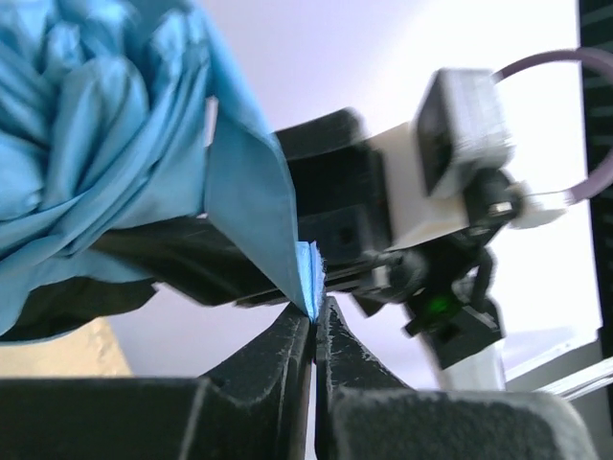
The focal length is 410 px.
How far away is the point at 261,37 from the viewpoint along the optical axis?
2.082 feet

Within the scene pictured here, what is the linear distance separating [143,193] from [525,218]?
137mm

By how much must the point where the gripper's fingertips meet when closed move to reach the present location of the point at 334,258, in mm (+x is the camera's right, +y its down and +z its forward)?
(8, -14, 16)

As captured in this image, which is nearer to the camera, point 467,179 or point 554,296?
point 467,179

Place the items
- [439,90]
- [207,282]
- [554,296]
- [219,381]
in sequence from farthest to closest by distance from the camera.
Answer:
[554,296] → [207,282] → [439,90] → [219,381]

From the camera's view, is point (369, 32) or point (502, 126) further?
point (369, 32)

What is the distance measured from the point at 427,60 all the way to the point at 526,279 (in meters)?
0.47

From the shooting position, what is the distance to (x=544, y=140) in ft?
2.45

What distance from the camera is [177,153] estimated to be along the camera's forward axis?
0.13 m

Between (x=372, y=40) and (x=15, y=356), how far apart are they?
0.63 meters

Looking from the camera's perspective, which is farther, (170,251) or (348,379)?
(170,251)

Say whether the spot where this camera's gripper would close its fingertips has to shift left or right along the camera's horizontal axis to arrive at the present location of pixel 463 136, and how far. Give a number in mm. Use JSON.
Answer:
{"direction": "right", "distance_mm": 53}

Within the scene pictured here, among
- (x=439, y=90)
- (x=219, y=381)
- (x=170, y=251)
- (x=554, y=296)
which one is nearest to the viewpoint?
(x=219, y=381)

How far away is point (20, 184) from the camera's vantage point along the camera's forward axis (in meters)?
0.10

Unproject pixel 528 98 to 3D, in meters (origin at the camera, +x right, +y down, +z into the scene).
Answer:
(0.408, -0.243, 0.726)

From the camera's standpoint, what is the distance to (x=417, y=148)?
18.1 cm

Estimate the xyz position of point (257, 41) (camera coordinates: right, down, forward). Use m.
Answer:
(-0.074, -0.287, 0.634)

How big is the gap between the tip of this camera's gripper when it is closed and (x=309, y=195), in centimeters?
6.5

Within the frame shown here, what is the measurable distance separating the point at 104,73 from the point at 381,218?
0.12m

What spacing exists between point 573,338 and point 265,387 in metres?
1.00

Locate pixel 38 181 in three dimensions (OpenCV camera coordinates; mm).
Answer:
(-64, -12, 104)

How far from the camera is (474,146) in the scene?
0.14m

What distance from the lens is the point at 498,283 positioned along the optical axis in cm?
79.4

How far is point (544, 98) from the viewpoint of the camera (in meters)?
0.73

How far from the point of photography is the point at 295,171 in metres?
0.20

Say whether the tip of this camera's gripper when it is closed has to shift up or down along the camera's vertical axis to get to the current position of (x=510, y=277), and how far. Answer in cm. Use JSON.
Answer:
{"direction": "down", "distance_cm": 7.0}

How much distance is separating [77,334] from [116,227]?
0.47 metres
